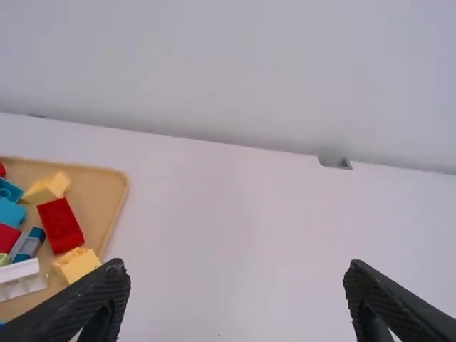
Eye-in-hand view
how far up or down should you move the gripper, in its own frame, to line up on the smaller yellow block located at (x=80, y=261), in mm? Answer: The gripper's vertical error to the smaller yellow block located at (x=80, y=261), expressed in its own frame, is 125 millimetres down.
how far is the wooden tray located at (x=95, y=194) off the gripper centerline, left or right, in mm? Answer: 192 millimetres left or so.
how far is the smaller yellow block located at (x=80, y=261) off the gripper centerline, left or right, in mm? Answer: 152 millimetres left or so.
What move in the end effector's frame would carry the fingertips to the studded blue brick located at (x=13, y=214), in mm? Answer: The TCP reaches the studded blue brick located at (x=13, y=214) after a tool-frame translation of 254 millimetres left, 108 millimetres down and 193 millimetres forward.
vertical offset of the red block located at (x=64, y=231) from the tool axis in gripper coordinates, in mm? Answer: The TCP, moving up or down in the gripper frame to center on the red block located at (x=64, y=231), needs to go 121 millimetres down.
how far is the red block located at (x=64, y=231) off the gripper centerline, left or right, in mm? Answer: 190 millimetres left or so.
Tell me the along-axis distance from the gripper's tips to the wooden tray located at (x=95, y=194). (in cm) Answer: The wooden tray located at (x=95, y=194) is 26 centimetres ahead.
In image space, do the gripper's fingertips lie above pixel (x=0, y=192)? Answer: No.
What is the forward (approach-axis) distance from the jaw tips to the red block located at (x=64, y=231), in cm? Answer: About 18 centimetres.
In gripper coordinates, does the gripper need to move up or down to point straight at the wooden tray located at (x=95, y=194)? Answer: To aim directly at the wooden tray located at (x=95, y=194), the end effector must shift, in its own frame, down.
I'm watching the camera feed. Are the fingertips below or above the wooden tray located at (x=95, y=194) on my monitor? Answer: The fingertips appear below the wooden tray located at (x=95, y=194) in the picture.
